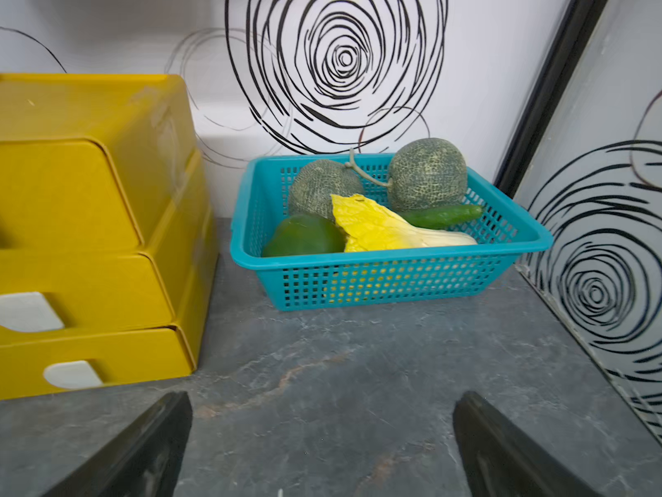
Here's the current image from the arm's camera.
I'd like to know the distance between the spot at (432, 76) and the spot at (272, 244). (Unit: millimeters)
~355 mm
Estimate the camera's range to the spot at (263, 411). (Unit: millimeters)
~260 mm
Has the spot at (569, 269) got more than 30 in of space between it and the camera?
no
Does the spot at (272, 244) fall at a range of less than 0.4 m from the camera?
yes
